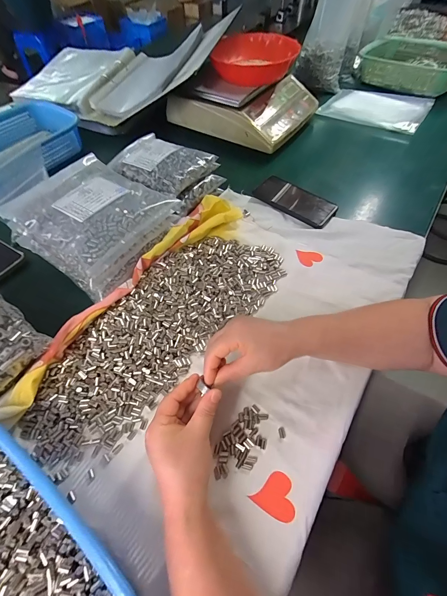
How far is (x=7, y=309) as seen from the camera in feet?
1.136

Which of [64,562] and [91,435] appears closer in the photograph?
[64,562]

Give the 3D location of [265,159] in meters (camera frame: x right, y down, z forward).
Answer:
(0.102, -0.338, 0.685)

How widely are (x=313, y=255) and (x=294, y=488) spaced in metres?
0.349

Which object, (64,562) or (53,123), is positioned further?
(53,123)

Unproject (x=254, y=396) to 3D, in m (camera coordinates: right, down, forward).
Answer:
(0.041, 0.129, 0.367)

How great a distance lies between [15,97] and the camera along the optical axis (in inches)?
30.78

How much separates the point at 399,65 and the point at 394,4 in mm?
340

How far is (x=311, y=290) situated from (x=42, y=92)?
906mm

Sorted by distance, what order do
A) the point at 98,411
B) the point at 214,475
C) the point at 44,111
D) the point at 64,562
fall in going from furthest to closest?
the point at 44,111
the point at 98,411
the point at 214,475
the point at 64,562

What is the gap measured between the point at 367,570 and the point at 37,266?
710 millimetres

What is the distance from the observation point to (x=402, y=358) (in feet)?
1.140

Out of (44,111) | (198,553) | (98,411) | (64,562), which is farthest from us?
(44,111)

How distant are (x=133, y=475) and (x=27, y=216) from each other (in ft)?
1.301

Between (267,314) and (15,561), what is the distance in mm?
381

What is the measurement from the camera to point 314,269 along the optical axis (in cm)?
48.0

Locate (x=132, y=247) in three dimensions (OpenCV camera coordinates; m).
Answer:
(-0.145, -0.080, 0.447)

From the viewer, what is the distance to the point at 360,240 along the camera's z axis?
51.3cm

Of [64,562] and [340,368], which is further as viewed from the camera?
[340,368]

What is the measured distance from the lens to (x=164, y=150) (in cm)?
52.2

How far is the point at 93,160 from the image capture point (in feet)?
1.711

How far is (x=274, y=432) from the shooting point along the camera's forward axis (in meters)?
0.341

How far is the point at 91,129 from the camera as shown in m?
0.777
